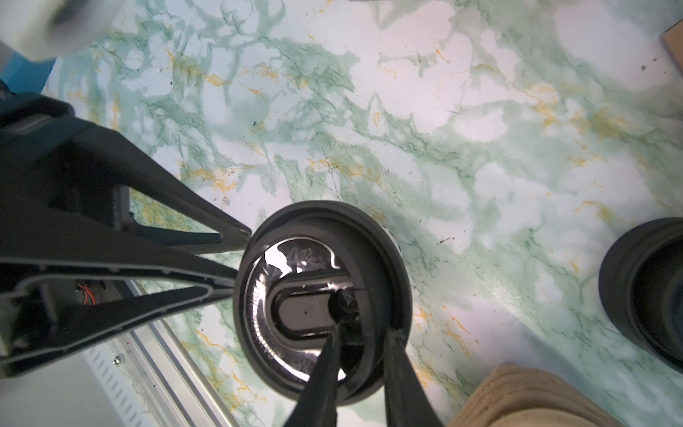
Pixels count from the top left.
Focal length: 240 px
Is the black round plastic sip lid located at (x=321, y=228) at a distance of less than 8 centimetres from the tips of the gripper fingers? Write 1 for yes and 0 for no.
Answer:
1
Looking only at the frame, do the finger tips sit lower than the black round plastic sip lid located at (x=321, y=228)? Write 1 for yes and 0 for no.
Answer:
1
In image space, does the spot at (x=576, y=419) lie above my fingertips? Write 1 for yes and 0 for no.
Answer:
0
